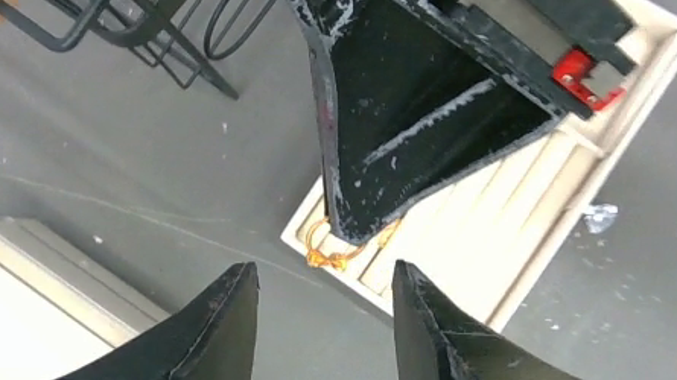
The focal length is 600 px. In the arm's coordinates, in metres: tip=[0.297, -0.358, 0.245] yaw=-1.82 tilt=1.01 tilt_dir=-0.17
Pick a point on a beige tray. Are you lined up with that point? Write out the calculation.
Beige tray: pixel (490, 230)
Spot straight below the gripper: (372, 279)
Error right in the picture ≈ 0.069 m
Error up in the picture ≈ 0.028 m
Picture right, in the arm's axes = (cos(yaw), sin(yaw)) = (cos(-1.82), sin(-1.82)) = (-0.247, -0.969)
Picture up, in the arm's axes = (-sin(yaw), cos(yaw)) = (0.969, -0.247)
Move = error right * picture right + error up * picture up = 0.069 * (-0.247, -0.969) + 0.028 * (0.969, -0.247) = (0.010, -0.074) m
Target = tip + move = (0.297, -0.358) + (0.010, -0.074) = (0.307, -0.432) m
Distance to move = sqrt(0.010^2 + (-0.074)^2) = 0.075 m
Lined up (within 0.02 m)? 0.075 >= 0.02, so no
